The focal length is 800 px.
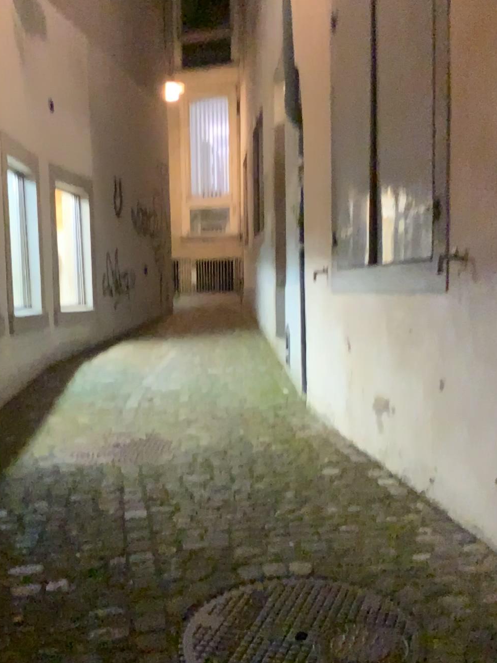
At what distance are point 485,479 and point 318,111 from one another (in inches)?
106

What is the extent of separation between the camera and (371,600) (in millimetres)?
2536

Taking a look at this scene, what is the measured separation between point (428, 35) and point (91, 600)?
248 centimetres

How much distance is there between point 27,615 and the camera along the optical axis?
2489mm

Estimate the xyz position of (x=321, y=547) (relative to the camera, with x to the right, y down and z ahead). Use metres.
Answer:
(0.27, 0.80, 2.94)

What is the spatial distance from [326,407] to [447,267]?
72.8 inches

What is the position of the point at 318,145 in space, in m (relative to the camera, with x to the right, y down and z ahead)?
(0.42, -1.11, 4.85)

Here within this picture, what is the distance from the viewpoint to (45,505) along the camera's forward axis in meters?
3.46

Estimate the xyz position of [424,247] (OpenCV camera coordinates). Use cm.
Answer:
(73, -35, 337)

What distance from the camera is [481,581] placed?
8.63 ft

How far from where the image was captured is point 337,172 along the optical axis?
4472 mm

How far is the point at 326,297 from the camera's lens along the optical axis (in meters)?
4.80

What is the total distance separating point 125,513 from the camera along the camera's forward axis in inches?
131

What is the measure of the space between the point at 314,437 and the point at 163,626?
2.20m

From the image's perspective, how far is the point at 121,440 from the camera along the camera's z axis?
4438mm

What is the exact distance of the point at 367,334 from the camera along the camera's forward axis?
406 cm
